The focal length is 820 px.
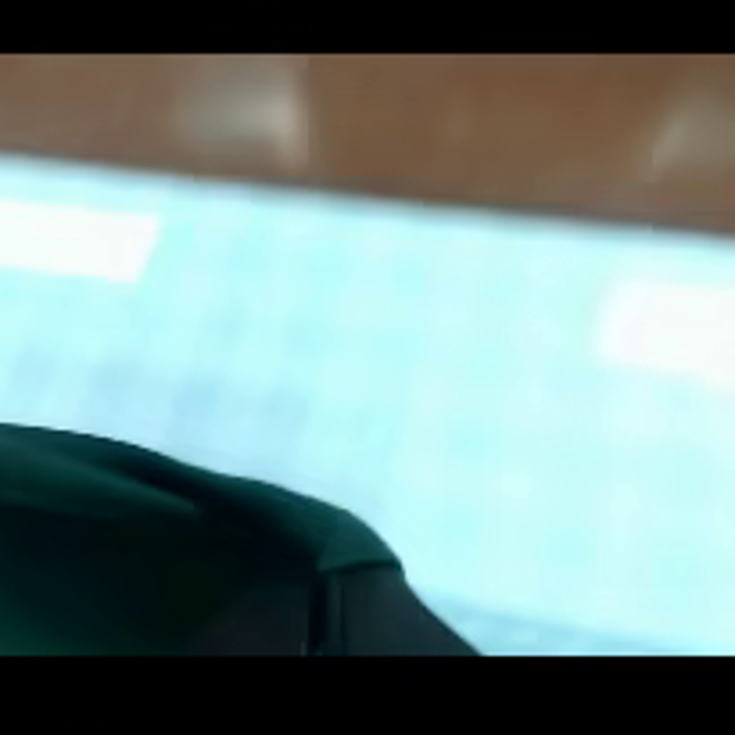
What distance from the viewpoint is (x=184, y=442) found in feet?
2.193

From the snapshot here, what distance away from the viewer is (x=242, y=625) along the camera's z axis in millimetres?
139

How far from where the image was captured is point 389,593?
155 millimetres

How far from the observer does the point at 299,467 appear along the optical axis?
0.654m

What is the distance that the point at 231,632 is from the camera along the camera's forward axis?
5.32 inches
